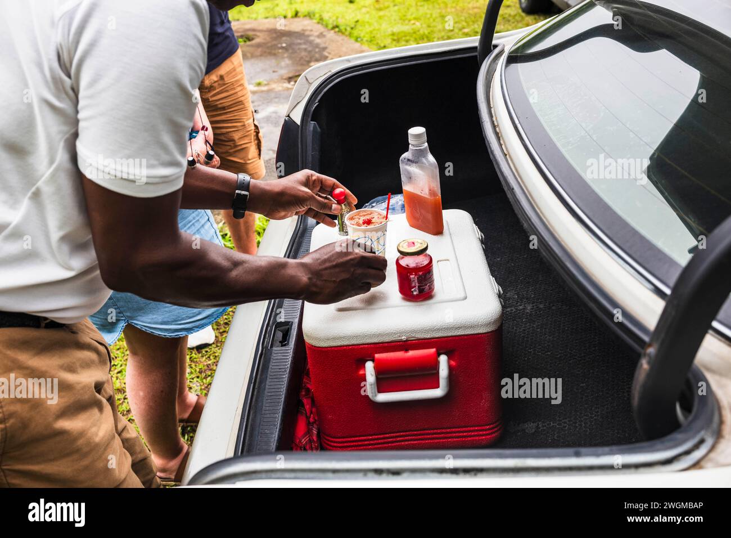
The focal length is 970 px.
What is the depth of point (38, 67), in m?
1.467
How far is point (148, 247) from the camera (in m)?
1.546
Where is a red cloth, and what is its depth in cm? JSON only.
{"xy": [306, 419], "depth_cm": 195.0}
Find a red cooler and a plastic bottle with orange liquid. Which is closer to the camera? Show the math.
Red cooler: pixel (410, 352), depth ≈ 182.6 cm
Plastic bottle with orange liquid: pixel (421, 184), depth ≈ 205.3 cm
Comparison: 182.6 < 205.3
Closer: red cooler
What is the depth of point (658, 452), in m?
1.402
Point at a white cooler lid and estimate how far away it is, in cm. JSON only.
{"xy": [402, 314], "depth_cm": 183.5}
